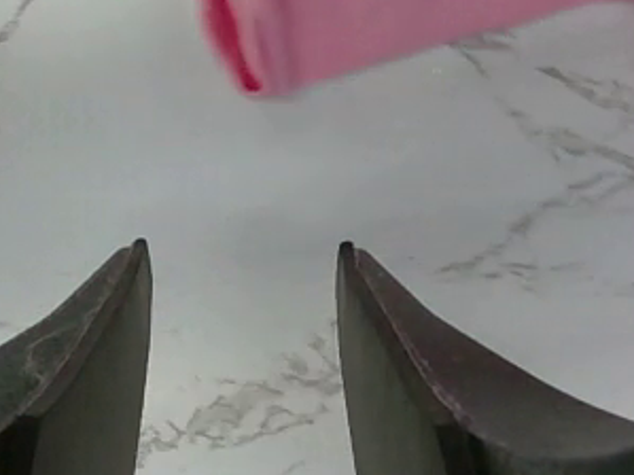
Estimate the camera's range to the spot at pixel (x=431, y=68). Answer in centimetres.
18.0

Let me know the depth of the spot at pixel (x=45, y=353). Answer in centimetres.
9.9

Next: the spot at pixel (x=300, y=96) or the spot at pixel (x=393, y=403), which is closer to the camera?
spot at pixel (x=393, y=403)

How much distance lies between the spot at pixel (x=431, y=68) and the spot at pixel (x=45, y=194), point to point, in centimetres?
9.2

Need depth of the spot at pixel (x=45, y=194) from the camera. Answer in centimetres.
18.8

